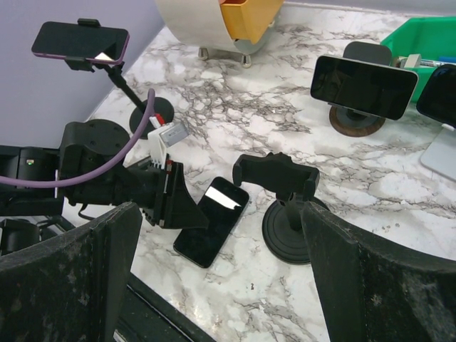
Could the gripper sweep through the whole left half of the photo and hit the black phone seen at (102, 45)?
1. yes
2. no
1
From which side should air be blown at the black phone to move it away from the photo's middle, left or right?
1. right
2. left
1
